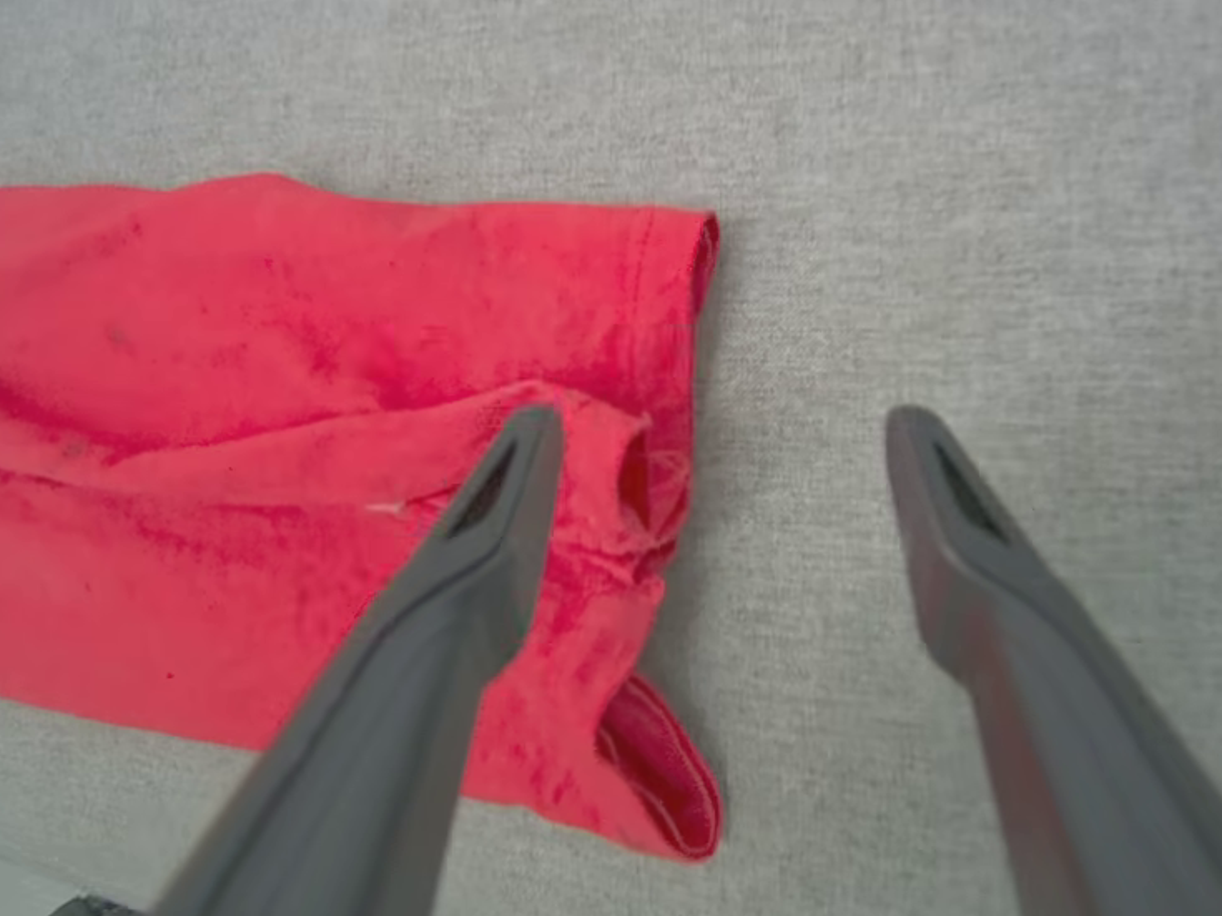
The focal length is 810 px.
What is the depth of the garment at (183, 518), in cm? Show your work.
Real size ~ 14.0 cm
Edge pixels: (165, 731), (212, 182)
Size in the image = sqrt((212 - 165)**2 + (731 - 182)**2) = 551 px
Depth = focal length * real size / size in the image = 810 * 14.0 / 551 = 20.6 cm
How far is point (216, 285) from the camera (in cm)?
20.2
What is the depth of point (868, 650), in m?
0.161
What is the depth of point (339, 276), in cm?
19.3
